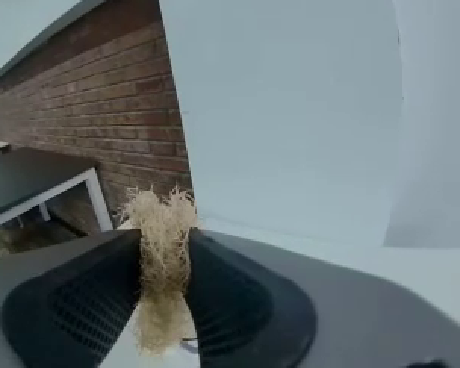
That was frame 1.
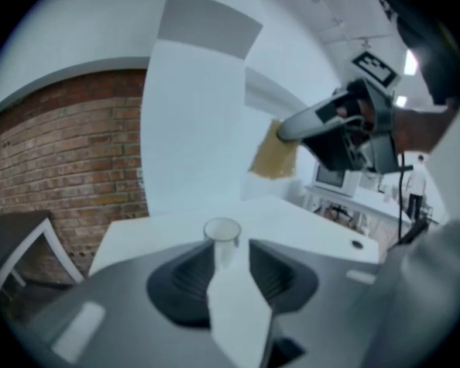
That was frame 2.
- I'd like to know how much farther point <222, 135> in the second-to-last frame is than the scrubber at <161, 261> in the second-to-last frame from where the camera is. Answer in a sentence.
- The front-to-back separation from the scrubber at <161, 261> in the second-to-last frame back to point <222, 135> in the second-to-last frame is 33.9 centimeters.
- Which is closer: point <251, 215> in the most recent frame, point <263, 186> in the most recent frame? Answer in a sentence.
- Looking at point <251, 215> in the most recent frame and point <263, 186> in the most recent frame, what sits nearer the lens is point <251, 215> in the most recent frame.
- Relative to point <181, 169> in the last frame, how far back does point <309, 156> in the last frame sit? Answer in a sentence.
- Depth-wise, point <309, 156> in the last frame exceeds point <181, 169> in the last frame by 82.7 centimeters.
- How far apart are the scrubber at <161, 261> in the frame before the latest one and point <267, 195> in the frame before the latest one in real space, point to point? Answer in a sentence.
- The actual distance between the scrubber at <161, 261> in the frame before the latest one and point <267, 195> in the frame before the latest one is close to 38.2 centimeters.
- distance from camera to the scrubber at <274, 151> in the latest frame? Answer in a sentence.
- The estimated depth of the scrubber at <274, 151> in the latest frame from the camera is 13.7 centimeters.
